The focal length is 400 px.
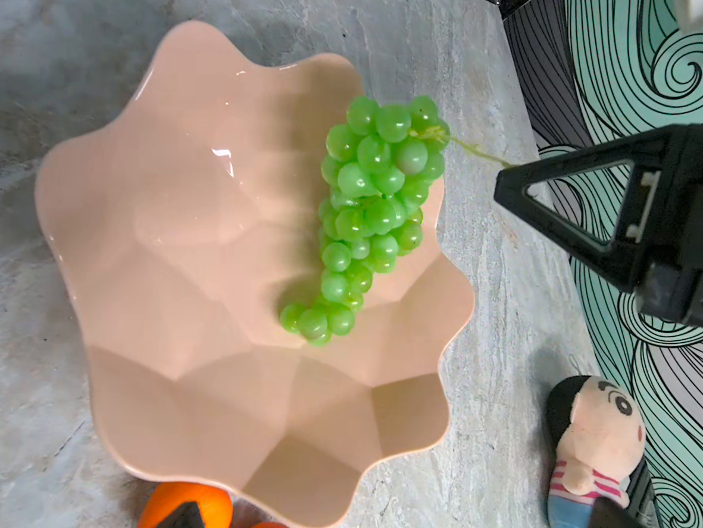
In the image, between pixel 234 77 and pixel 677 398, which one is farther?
pixel 677 398

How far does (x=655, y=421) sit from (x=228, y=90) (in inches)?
29.14

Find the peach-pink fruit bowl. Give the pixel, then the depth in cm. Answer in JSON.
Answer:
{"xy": [180, 266], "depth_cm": 23.4}

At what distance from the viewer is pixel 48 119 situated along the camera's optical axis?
0.228 meters

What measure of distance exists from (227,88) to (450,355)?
0.896 feet

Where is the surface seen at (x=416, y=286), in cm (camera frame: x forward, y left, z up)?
(30.8, -5.2, -1.8)

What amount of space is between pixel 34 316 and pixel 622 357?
72.9 cm

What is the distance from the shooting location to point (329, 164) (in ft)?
0.790

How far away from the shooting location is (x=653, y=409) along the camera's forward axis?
586 mm

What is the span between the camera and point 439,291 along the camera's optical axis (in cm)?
30.3

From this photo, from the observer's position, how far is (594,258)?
0.551 ft

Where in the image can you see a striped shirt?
[606, 485]

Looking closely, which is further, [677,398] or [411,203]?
[677,398]

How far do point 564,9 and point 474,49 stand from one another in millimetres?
193

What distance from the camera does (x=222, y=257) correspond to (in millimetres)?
256

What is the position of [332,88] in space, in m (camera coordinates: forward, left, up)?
(0.269, 0.010, 0.105)

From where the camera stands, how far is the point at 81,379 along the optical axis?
20.9 cm

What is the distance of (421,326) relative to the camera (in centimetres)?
29.7

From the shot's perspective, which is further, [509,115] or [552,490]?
[509,115]
